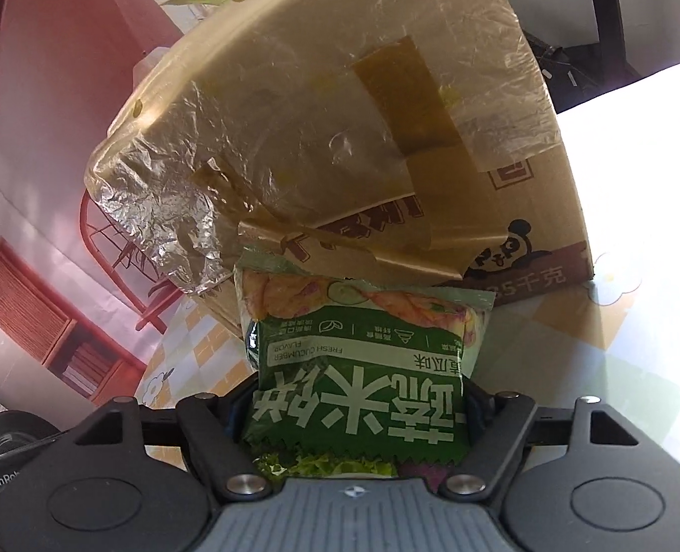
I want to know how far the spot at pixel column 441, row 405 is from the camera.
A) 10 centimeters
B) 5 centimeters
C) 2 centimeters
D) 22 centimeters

A) 10 centimeters

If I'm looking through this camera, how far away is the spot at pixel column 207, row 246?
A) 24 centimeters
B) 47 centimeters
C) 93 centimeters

A) 24 centimeters

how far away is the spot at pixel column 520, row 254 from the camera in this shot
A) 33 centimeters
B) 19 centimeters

B) 19 centimeters

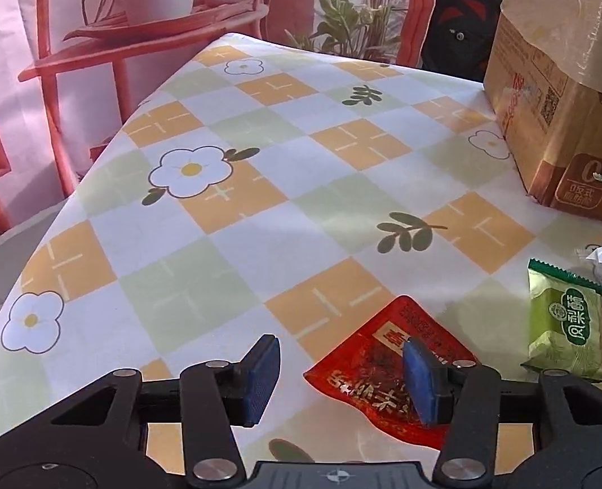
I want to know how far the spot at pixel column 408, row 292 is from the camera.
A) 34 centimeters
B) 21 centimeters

B) 21 centimeters

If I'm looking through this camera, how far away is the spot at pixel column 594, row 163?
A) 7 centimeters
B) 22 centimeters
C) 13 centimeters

B) 22 centimeters

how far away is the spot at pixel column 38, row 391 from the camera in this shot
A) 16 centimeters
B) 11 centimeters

A) 16 centimeters

